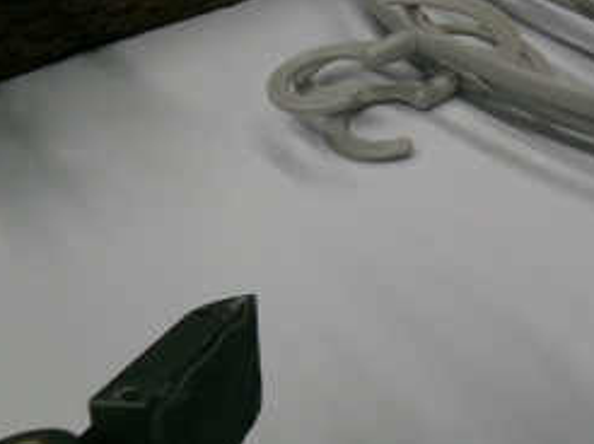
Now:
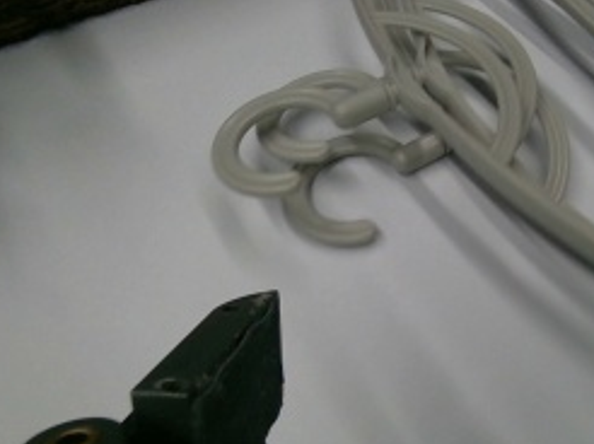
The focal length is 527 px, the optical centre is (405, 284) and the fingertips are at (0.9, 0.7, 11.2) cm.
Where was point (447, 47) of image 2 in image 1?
[444, 20]
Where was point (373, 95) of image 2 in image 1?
[396, 39]
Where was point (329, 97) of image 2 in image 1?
[359, 47]
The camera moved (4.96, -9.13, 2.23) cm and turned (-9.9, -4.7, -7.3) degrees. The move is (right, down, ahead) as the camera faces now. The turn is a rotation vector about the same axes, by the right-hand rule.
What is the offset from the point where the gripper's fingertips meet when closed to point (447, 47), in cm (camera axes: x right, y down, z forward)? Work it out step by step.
Same point in image 1: (444, 20)
Lens distortion: small
With the camera's turn undone = (444, 20) rotated by (9.9, 4.7, 7.3) degrees = (539, -99)
Shift in y = -99 − 47 = -146 px
Pixels from centre = -99 − 284 = -383 px
Depth = (focal length × move down − pixels from centre × move ahead) ÷ shift = (527 × (-9.13) − (-383) × 2.23) ÷ (-146) = (-4811.51 − (-854.09)) ÷ (-146) = -3957.42 ÷ (-146) = 27.1 cm
Right of the camera = (x − centre x) × depth ÷ focal length = (447 − 405) × 27.1 ÷ 527 = 2.2 cm
Down from the camera = (y − centre y) × depth ÷ focal length = (47 − 284) × 27.1 ÷ 527 = -12.2 cm
From the fingertips = (right, down, depth) − fingertips = (2.2, -12.2, 27.1) − (0.9, 0.7, 11.2) = (1.3, -12.9, 15.9) cm
Would closing now pinch that exact spot? no
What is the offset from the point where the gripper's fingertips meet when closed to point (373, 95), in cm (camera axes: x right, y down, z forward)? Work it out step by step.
Same point in image 1: (396, 39)
Lens distortion: small
With the camera's turn undone = (396, 39) rotated by (9.9, 4.7, 7.3) degrees = (482, -80)
Shift in y = -80 − 95 = -175 px
Pixels from centre = -80 − 284 = -364 px
Depth = (focal length × move down − pixels from centre × move ahead) ÷ shift = (527 × (-9.13) − (-364) × 2.23) ÷ (-175) = (-4811.51 − (-811.72)) ÷ (-175) = -3999.79 ÷ (-175) = 22.9 cm
Right of the camera = (x − centre x) × depth ÷ focal length = (373 − 405) × 22.9 ÷ 527 = -1.4 cm
Down from the camera = (y − centre y) × depth ÷ focal length = (95 − 284) × 22.9 ÷ 527 = -8.2 cm
From the fingertips = (right, down, depth) − fingertips = (-1.4, -8.2, 22.9) − (0.9, 0.7, 11.2) = (-2.3, -8.9, 11.7) cm
Would closing now pinch that exact spot? no
